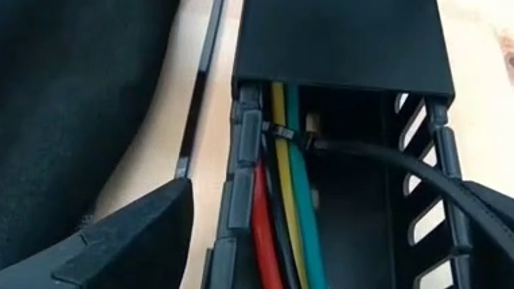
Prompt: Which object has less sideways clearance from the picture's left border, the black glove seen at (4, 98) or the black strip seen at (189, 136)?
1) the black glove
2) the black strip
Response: 1

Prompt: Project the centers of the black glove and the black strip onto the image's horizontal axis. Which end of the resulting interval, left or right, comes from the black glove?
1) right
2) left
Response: 2

